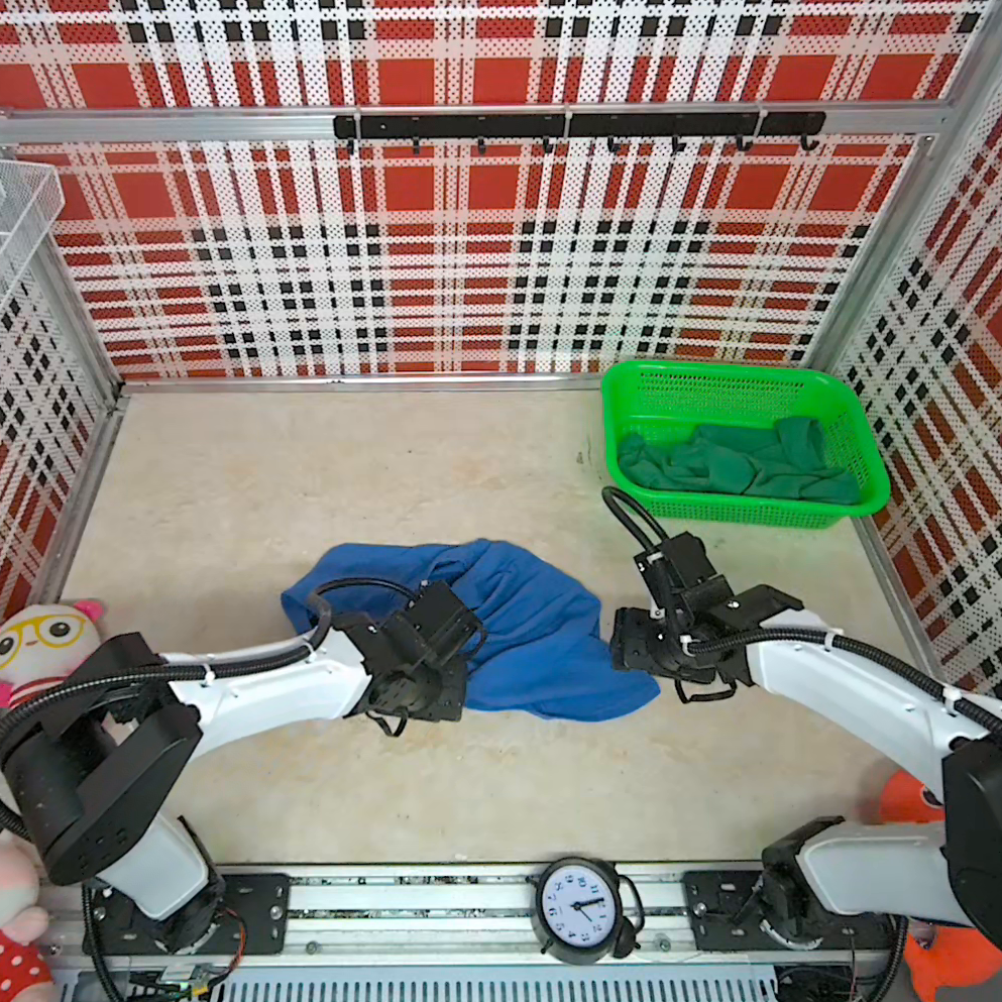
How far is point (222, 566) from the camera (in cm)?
103.1
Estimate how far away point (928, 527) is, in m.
0.994
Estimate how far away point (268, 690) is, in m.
0.525
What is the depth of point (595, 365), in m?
1.276
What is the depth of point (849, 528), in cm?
104.5
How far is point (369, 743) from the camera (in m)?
0.866
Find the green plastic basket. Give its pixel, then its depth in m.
(760, 446), 1.120 m
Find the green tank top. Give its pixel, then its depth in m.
(785, 460), 1.109 m
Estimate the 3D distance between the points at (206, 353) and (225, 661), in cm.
81.8
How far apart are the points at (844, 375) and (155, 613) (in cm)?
109.7
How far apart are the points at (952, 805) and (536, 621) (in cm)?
51.4
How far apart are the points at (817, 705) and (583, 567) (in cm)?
45.1
